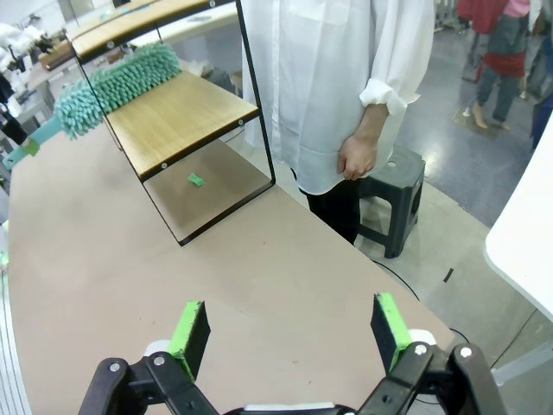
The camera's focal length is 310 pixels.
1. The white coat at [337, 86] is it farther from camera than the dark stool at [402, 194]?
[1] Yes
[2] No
[2]
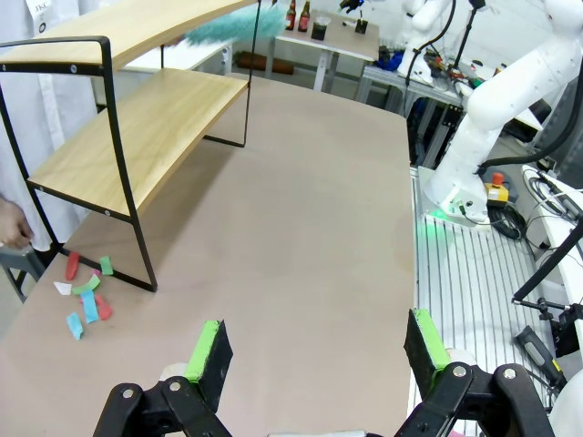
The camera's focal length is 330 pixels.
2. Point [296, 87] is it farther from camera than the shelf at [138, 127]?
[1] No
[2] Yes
[2]
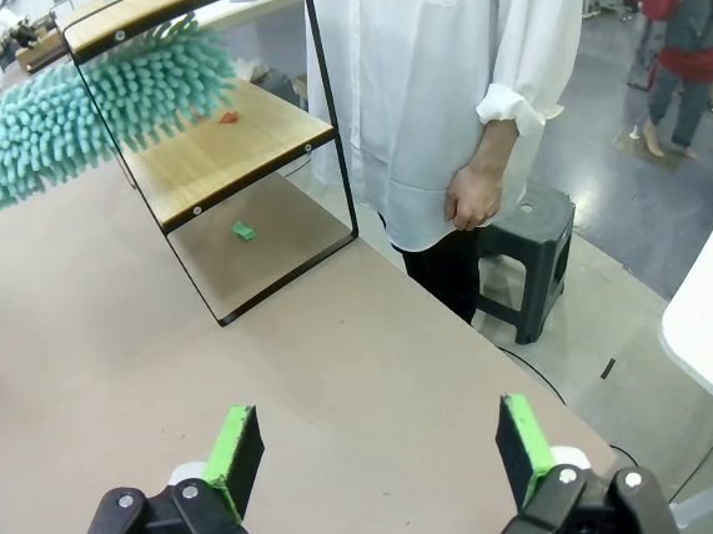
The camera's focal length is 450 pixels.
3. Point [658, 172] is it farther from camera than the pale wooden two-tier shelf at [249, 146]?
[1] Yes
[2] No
[1]
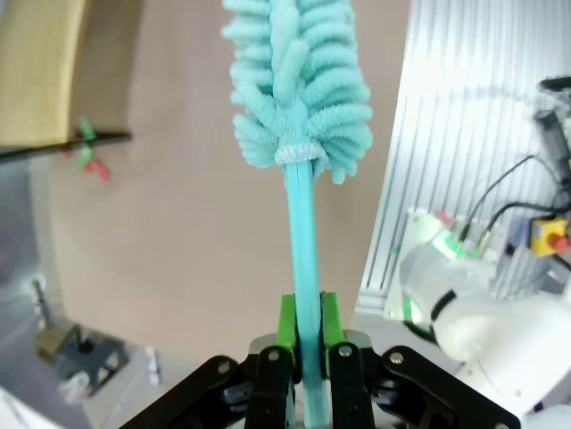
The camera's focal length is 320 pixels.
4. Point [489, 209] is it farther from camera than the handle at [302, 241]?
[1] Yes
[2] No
[1]
